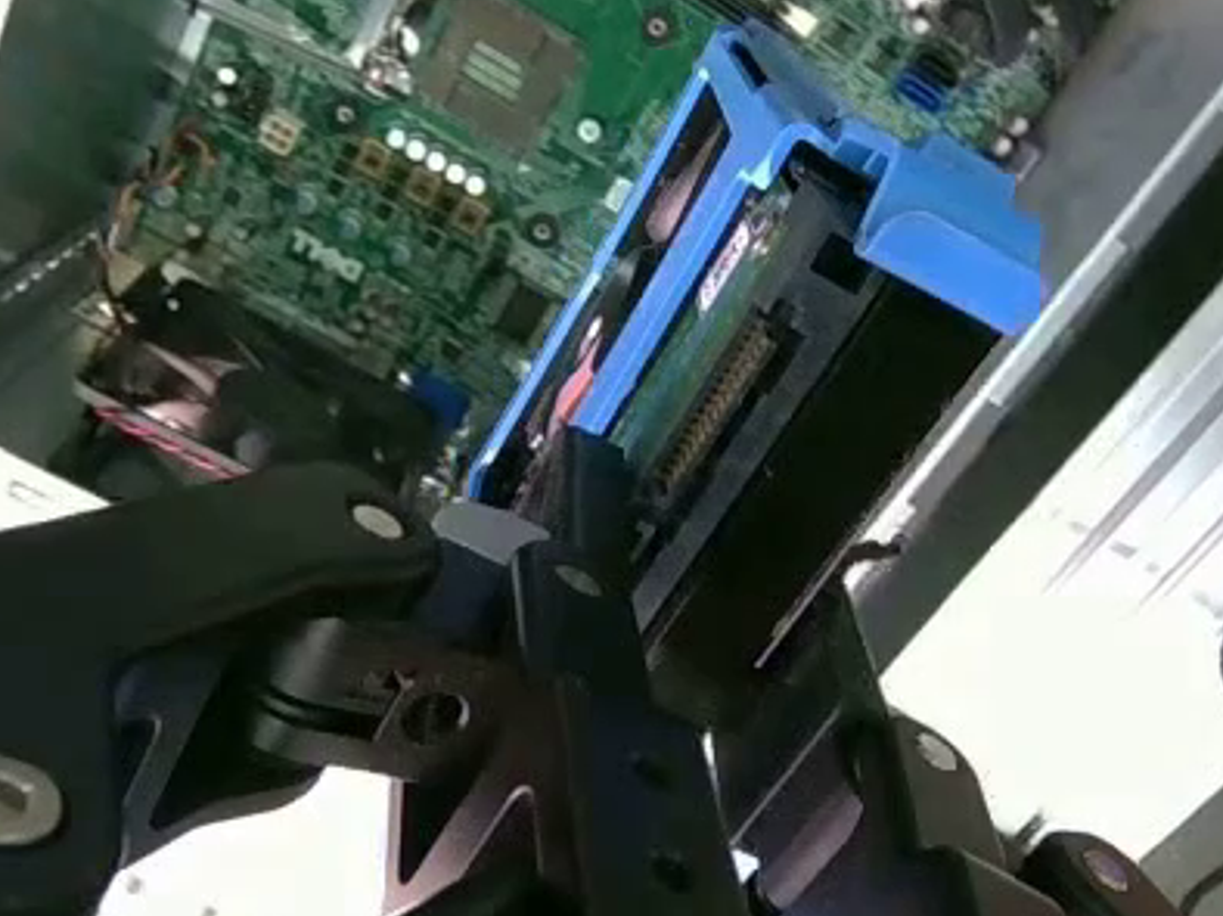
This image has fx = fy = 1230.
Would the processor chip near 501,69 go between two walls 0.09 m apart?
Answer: Yes
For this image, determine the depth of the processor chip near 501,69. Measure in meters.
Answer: 0.395 m
